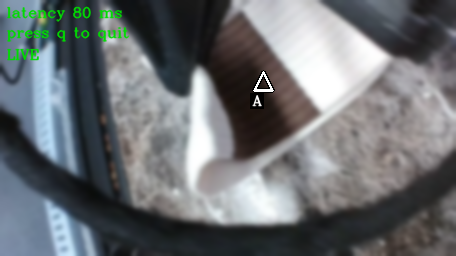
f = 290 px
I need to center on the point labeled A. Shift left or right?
right
